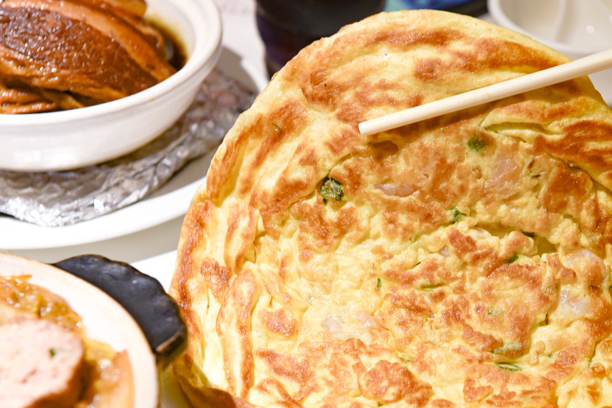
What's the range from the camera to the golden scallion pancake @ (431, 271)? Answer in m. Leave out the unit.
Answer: 0.430
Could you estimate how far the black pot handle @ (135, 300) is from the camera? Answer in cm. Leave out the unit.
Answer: 37.2
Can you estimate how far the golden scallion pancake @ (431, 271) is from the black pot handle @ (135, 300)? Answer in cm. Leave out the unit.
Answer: 11.7
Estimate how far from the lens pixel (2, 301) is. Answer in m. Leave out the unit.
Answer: 0.361
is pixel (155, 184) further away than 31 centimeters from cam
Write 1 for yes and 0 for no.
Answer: 1
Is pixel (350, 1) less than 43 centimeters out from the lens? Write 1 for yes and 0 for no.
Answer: 0
